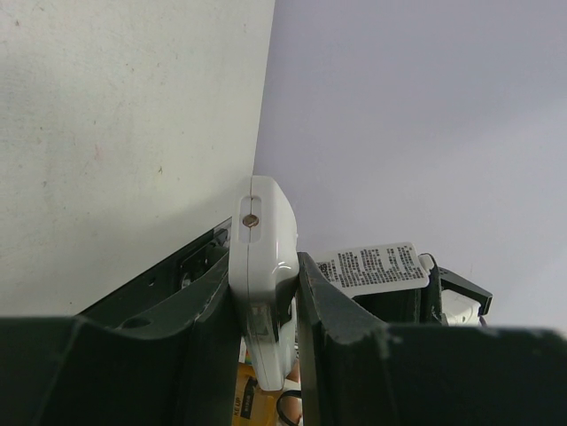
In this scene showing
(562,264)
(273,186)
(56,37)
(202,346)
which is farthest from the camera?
(562,264)

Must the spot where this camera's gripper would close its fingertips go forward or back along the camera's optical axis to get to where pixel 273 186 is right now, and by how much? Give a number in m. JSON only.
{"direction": "back", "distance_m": 0.029}

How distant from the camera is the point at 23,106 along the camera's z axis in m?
0.193

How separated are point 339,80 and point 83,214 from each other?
0.626 m

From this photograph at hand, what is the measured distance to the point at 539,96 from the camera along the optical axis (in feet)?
2.268

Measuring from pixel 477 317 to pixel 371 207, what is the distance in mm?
364

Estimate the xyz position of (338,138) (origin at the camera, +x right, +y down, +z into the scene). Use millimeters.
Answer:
(126, -172, 766)

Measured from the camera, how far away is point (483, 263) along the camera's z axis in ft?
2.550

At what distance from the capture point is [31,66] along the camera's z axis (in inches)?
7.60

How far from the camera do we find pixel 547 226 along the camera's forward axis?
742mm

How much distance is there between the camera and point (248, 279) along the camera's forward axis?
4.02 inches

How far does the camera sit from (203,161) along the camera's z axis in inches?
18.64

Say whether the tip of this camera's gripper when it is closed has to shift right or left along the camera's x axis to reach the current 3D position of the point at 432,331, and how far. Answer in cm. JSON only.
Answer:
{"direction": "right", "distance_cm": 1.9}

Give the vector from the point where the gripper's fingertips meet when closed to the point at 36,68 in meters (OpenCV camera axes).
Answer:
(-0.135, -0.102, 0.047)

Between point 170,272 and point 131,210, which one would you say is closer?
point 131,210

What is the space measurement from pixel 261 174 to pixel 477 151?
0.469m

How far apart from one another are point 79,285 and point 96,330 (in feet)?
0.880

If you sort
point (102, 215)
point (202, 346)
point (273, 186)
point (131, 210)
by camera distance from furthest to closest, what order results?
point (131, 210) > point (102, 215) > point (273, 186) > point (202, 346)

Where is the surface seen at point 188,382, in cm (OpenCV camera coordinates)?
(-1.7, 3.0, 6.2)

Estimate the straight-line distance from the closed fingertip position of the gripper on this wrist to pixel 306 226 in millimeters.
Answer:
672

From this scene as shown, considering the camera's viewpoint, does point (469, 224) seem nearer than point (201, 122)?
No

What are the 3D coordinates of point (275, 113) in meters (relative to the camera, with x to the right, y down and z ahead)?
(-0.015, -0.231, 0.775)

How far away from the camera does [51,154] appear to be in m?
0.218

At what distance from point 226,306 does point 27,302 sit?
7.55 inches

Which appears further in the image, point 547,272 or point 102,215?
point 547,272

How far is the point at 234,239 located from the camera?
0.354ft

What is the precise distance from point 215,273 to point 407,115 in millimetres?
725
